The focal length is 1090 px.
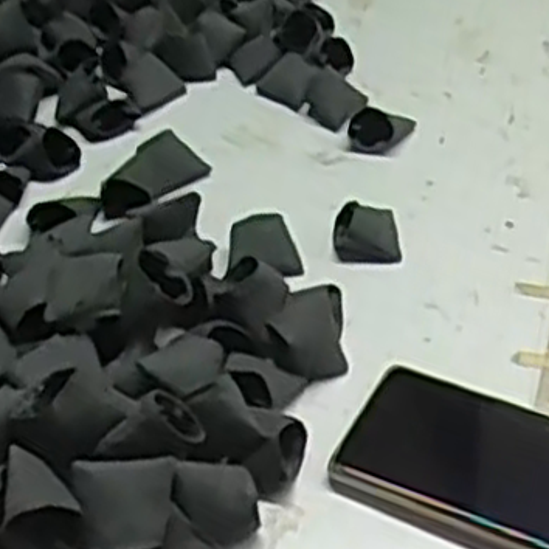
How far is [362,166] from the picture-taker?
27.90 inches

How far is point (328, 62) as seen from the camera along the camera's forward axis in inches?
30.57

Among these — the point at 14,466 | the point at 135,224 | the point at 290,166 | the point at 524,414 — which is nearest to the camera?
the point at 14,466

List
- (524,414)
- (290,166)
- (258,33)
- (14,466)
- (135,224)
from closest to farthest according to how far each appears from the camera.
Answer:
1. (14,466)
2. (524,414)
3. (135,224)
4. (290,166)
5. (258,33)

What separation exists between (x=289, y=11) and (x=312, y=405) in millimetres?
390

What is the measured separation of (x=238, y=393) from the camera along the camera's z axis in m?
0.52

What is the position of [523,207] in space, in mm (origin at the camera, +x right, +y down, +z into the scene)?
(156, -42, 673)

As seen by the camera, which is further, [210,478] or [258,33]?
[258,33]

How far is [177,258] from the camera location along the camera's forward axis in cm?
58.4

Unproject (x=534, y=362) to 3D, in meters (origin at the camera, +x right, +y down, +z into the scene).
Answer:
(0.138, 0.047, 0.575)

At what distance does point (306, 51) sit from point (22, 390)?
1.270 ft

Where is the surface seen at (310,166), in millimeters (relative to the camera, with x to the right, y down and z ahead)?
(24, -72, 721)

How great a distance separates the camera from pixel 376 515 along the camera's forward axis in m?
0.51

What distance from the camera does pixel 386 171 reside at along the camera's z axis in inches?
27.64

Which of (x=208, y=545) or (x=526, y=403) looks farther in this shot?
(x=526, y=403)

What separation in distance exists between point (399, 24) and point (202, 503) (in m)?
0.47

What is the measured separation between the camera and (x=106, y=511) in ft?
1.55

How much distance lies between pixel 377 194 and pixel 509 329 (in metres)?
0.13

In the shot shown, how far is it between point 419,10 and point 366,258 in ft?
1.02

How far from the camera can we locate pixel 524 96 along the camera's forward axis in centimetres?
75.6

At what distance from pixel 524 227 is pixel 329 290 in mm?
142

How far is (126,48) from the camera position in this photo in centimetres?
81.0

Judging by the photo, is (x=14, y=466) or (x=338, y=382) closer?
(x=14, y=466)
